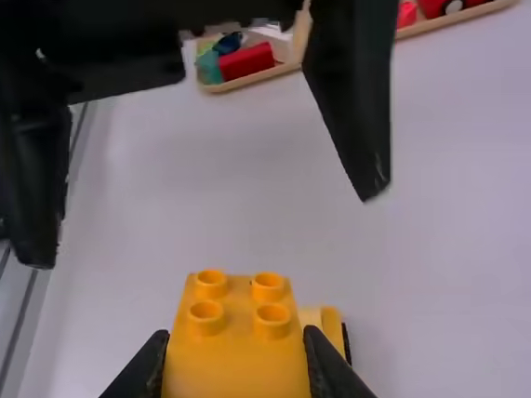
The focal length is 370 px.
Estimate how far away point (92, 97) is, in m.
0.150
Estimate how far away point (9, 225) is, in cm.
9.2
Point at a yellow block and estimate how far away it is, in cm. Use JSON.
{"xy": [236, 368], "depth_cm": 7.5}
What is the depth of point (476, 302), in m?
0.237
